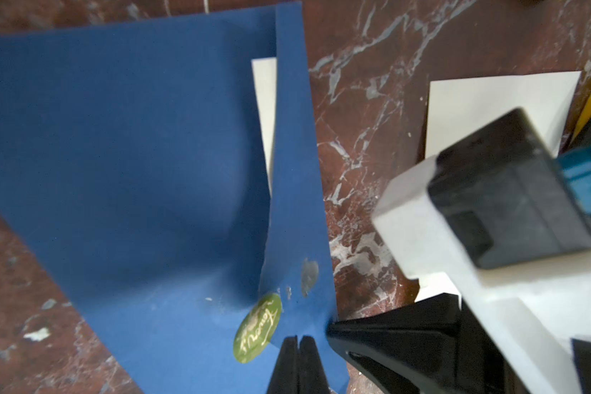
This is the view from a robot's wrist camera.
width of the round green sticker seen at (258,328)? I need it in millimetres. 16 mm
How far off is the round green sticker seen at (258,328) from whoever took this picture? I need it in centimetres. 11.2 cm
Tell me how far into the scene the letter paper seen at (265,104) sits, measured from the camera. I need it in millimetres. 98 mm
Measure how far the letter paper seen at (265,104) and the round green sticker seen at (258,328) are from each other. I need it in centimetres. 9.3 cm
